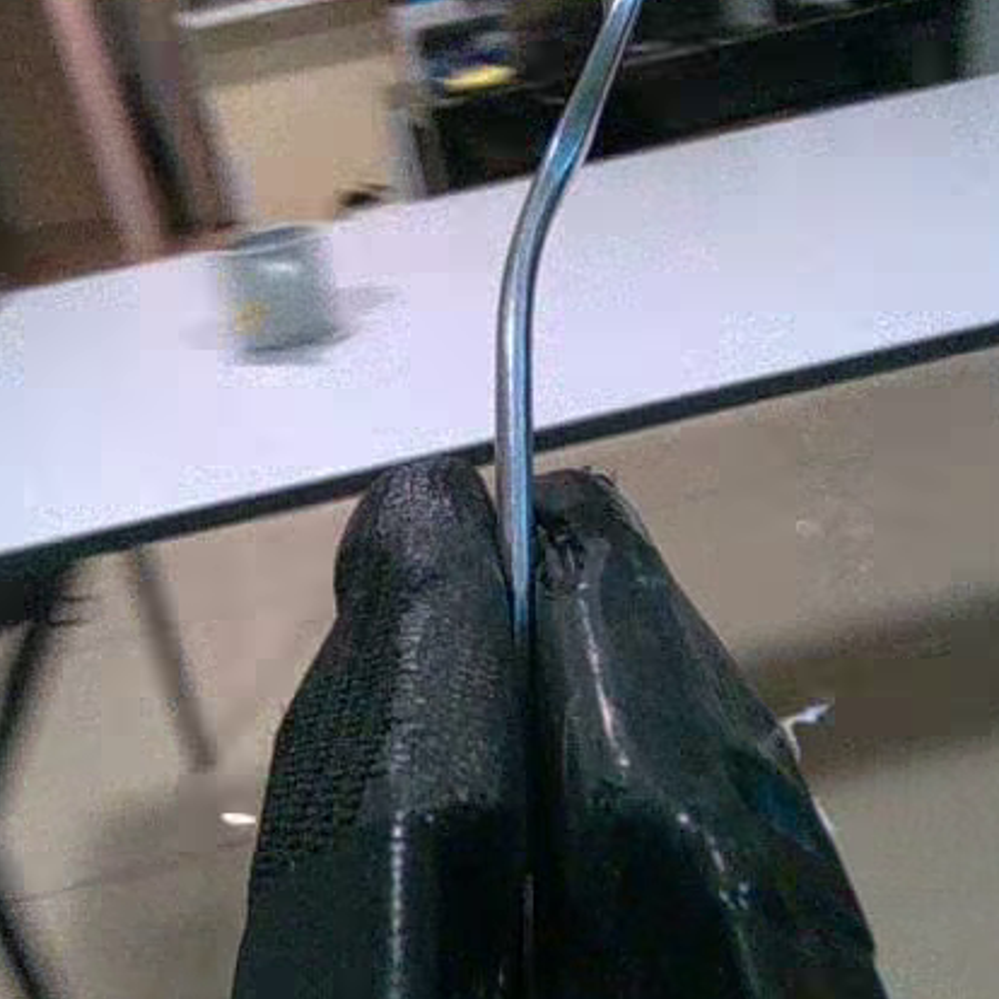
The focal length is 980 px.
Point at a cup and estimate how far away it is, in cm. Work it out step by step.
Location: (278, 281)
Edge pixels: (267, 228), (290, 346)
Span in the image = √((290 − 267)² + (346 − 228)²) = 120 px
Physical span ≈ 8.7 cm
Distance = focal length × physical span / span in the image = 980 × 8.7 / 120 = 71.0 cm
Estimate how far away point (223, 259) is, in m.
0.70
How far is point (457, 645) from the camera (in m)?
0.07
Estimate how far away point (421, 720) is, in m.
0.06
